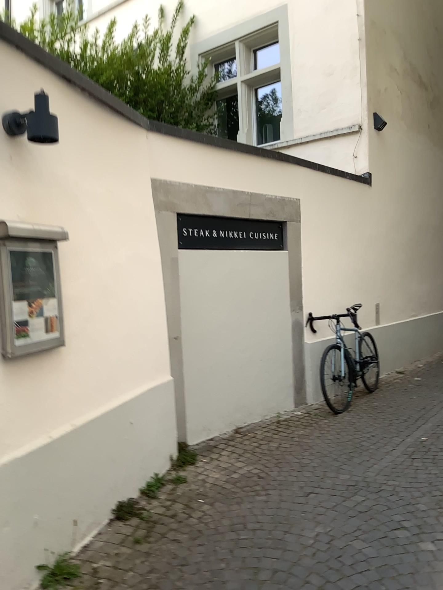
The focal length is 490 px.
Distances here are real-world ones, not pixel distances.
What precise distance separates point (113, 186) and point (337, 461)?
2501 mm

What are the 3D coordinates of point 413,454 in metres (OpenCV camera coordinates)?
(1.44, 1.21, 3.72)

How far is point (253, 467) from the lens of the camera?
3.50 meters

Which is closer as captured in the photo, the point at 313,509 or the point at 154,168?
the point at 313,509

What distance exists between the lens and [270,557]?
7.97ft

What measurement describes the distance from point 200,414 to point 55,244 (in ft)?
7.11

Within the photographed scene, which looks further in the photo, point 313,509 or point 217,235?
point 217,235

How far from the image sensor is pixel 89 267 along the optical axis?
281 cm

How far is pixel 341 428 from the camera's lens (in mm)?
4340

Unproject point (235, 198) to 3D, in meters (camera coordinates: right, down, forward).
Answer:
(0.11, -0.84, 4.36)

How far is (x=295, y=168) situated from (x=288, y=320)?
1.53m

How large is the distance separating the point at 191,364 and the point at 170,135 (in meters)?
1.80

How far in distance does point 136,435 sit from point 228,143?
102 inches

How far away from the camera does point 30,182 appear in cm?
233

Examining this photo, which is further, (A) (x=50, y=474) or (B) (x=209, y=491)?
(B) (x=209, y=491)

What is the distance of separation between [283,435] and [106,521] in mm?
1837

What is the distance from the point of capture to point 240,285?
4.45m

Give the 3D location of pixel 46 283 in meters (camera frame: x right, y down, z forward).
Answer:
(-0.84, -0.05, 2.35)

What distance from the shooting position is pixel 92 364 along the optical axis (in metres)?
2.78

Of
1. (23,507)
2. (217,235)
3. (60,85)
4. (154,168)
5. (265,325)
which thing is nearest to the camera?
(23,507)

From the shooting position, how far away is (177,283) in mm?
3893

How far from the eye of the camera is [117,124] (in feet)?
10.7

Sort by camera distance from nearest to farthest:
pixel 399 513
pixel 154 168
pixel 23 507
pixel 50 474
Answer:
pixel 23 507 → pixel 50 474 → pixel 399 513 → pixel 154 168
